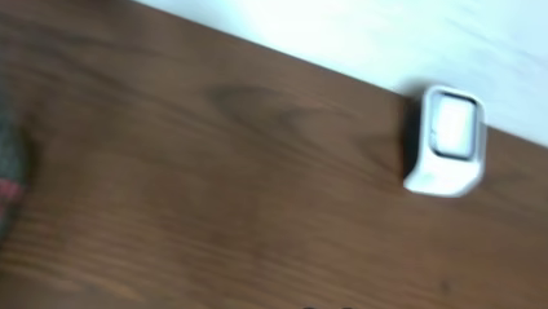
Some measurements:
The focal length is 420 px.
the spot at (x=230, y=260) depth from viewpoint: 45 centimeters
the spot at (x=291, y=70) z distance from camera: 58 centimeters
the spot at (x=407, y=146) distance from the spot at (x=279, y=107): 18 centimeters
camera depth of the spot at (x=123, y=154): 47 centimeters
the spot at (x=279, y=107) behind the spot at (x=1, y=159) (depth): 22 centimeters
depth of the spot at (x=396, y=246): 50 centimeters
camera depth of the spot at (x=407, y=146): 57 centimeters
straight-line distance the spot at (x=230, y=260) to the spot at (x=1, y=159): 22 centimeters
